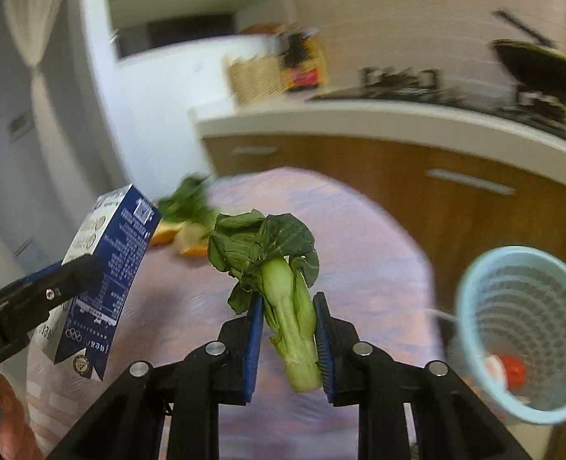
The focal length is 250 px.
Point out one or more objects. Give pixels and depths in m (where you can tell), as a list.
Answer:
- bin (535,331)
- bok choy (278,276): 0.110 m

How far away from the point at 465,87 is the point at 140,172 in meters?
1.043

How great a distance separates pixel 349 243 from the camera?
271mm

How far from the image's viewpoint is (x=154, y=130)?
579 millimetres

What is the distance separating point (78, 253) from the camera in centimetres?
12.6

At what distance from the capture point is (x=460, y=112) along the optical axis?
29.7cm

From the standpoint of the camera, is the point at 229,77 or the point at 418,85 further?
the point at 229,77

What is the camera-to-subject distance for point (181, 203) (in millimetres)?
257

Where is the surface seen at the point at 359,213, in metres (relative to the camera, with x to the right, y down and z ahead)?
(0.097, -0.021, 0.309)

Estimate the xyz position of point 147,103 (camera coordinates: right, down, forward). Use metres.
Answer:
(-0.358, -0.338, 0.537)

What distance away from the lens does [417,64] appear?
0.655 metres

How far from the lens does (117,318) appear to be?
12.9 cm

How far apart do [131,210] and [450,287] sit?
562mm

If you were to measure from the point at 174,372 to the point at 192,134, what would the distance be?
0.731 metres

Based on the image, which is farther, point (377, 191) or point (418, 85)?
point (418, 85)

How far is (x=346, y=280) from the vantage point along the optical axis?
0.757 feet

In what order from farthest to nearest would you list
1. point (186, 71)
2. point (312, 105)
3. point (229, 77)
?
point (229, 77) → point (186, 71) → point (312, 105)

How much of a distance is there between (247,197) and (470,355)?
381 millimetres
